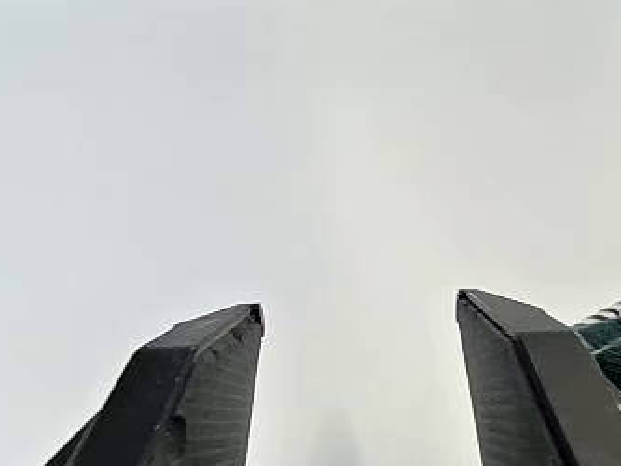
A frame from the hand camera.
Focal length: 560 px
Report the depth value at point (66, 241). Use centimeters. Approximately 20.9 cm
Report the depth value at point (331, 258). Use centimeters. Approximately 20.4 cm
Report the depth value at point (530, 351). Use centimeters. Approximately 6.8 cm
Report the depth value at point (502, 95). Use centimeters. Approximately 30.4 cm
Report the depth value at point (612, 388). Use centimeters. Approximately 6.2 cm
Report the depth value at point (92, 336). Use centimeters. Approximately 17.6 cm
